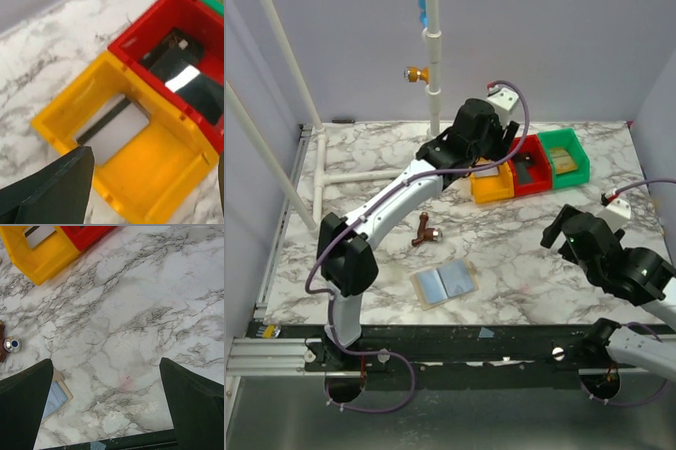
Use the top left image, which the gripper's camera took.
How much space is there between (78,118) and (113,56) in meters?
0.094

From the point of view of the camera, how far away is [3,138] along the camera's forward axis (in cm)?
46.8

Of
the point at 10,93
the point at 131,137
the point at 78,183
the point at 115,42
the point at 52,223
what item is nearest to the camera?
the point at 52,223

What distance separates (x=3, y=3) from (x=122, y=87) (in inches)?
8.32

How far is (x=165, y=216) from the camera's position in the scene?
363 mm

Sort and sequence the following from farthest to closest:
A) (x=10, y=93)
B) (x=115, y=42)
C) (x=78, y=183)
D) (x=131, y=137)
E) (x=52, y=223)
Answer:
1. (x=10, y=93)
2. (x=131, y=137)
3. (x=115, y=42)
4. (x=78, y=183)
5. (x=52, y=223)

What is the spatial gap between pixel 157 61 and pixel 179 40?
0.143 ft

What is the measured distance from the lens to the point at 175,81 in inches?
16.86

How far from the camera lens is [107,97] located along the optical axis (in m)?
0.442

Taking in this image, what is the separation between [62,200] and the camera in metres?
0.114

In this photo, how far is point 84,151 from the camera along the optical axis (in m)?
0.145

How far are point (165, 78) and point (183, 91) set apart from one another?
1.19 inches

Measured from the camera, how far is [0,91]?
1.615 feet

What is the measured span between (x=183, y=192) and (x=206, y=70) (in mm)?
170

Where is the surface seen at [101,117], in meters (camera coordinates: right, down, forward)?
(-0.013, 0.008, 0.437)

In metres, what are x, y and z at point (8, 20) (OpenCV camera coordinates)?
(-0.150, -0.134, 0.519)

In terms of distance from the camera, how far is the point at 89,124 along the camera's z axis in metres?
0.437

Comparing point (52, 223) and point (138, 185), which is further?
point (138, 185)

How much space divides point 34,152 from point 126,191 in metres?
0.133

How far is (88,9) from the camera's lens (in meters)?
0.511

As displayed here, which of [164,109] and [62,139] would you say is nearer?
[164,109]

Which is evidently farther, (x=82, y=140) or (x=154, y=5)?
(x=82, y=140)

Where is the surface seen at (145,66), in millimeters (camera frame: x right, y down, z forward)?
(45, -61, 443)
